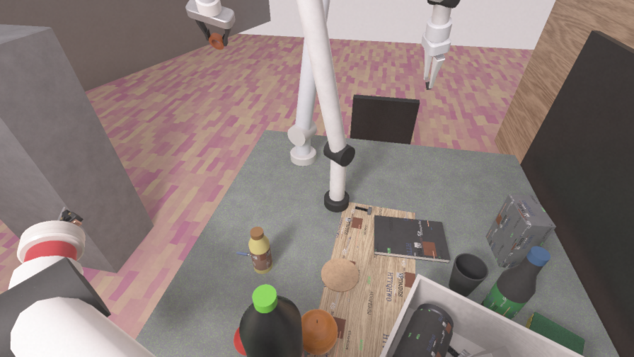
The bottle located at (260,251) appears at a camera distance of 28 inches.
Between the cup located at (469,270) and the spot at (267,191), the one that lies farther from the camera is the spot at (267,191).
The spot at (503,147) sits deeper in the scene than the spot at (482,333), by 66 inches.
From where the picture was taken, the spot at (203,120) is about 107 inches away.
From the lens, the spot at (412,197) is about 38 inches away.
